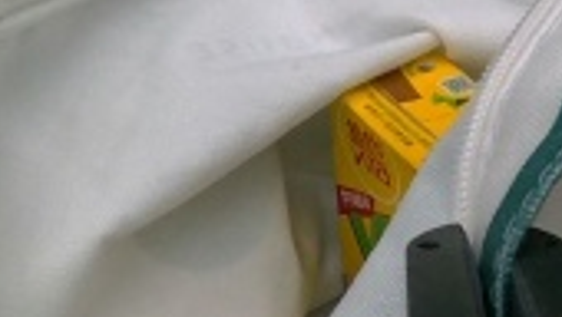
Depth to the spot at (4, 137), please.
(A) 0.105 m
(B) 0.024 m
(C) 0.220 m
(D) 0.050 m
(C)
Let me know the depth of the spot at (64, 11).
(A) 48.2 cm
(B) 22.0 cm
(B)
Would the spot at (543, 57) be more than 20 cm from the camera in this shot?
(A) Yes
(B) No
(B)
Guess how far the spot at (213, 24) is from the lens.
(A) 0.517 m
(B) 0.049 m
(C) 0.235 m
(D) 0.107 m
(C)
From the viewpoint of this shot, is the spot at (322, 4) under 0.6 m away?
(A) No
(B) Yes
(B)
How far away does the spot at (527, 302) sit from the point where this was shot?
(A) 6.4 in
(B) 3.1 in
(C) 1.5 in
(B)
